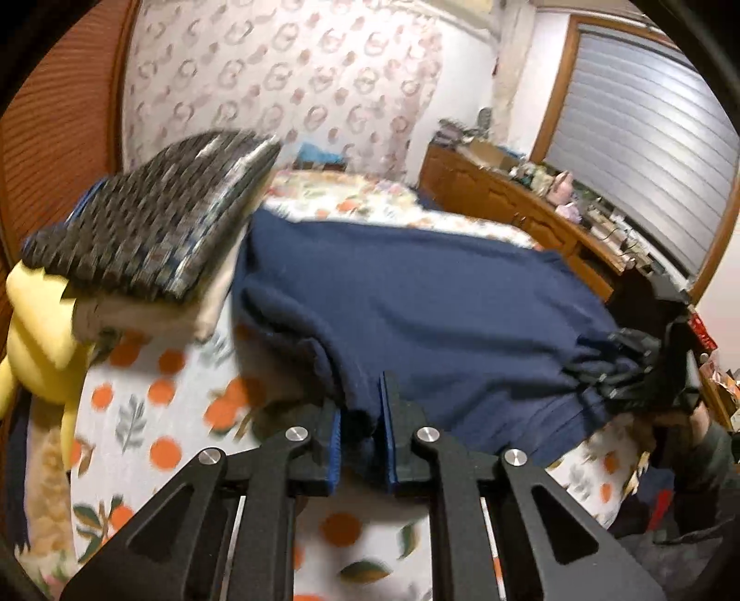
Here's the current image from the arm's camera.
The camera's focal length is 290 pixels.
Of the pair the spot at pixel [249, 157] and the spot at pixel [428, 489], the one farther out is the spot at pixel [249, 157].
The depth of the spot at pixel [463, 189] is 1837 millimetres.
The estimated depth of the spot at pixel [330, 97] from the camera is 1637 millimetres.
